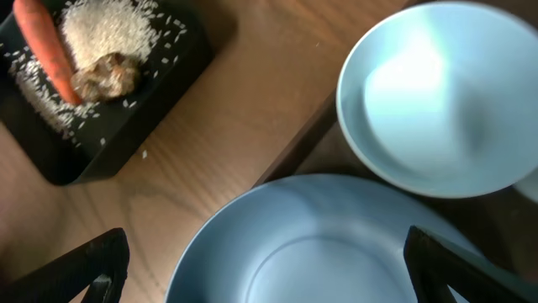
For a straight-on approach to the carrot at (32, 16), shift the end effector 241 millimetres to the left and 81 millimetres up.
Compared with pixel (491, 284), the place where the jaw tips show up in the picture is higher.
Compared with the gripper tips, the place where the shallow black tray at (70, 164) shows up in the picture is higher.
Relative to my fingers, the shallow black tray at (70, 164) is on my left.
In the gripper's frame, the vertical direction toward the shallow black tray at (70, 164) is down.
